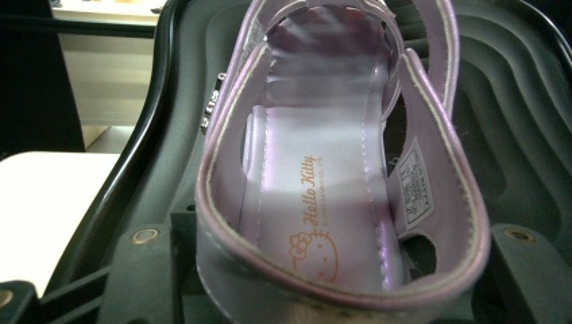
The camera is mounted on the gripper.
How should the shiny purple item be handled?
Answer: Grip gently, avoiding scuffs and bent straps.
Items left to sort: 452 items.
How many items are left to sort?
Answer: There are 452 items left to sort.
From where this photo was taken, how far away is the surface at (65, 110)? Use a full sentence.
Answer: In camera coordinates, the surface at (65, 110) has a depth of 110.2 cm.
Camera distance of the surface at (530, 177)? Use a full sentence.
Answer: In this image, the depth of the surface at (530, 177) is roughly 15.2 cm.
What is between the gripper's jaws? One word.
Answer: Shoe
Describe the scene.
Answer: A shiny light purple Hello Kitty shoe with straps is seen close up, with its insole facing the camera. Behind it is a dark, ridged surface with a glossy curved edge. A white surface is visible at the left, and dark gripper parts with screws show along the bottom.
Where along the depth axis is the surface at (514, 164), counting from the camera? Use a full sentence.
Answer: The surface at (514, 164) appears at a camera distance of 15.7 cm.
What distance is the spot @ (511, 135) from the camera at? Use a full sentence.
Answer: The spot @ (511, 135) sits 16.8 cm from the camera.
